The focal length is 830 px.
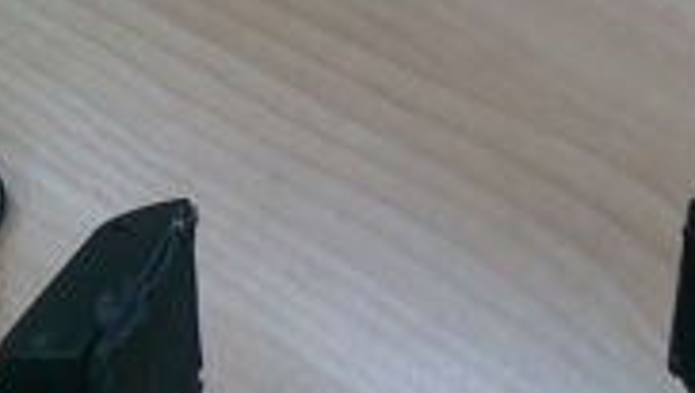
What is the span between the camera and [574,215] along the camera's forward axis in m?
0.20

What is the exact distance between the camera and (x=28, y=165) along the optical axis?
8.45 inches

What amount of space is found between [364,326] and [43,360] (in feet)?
0.41

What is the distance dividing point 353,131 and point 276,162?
0.84 inches

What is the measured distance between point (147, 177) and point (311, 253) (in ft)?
0.16

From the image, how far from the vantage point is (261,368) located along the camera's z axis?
0.19m

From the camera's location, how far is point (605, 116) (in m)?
0.22

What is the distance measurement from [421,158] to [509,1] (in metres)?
0.06

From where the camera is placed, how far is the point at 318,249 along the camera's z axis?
20.0 centimetres

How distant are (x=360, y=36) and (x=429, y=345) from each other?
3.59 inches

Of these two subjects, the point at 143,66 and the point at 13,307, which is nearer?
the point at 13,307

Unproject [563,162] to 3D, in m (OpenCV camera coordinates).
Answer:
(0.055, -0.009, 0.210)

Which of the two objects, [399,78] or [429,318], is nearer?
[429,318]

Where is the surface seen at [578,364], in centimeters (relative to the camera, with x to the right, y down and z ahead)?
(5.2, 3.8, 18.4)

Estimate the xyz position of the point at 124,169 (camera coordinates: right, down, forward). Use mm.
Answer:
(-57, -7, 213)

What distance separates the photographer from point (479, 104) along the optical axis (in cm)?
21.9

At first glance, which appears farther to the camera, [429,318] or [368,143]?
[368,143]

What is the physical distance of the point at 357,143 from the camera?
21.4 centimetres

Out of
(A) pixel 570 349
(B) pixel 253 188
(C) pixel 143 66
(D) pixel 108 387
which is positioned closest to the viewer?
(D) pixel 108 387

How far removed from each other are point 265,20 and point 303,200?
59mm

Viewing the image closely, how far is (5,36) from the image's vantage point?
0.24 metres

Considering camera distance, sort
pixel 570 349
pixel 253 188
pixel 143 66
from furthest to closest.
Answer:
pixel 143 66, pixel 253 188, pixel 570 349

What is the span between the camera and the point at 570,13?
23.3 cm
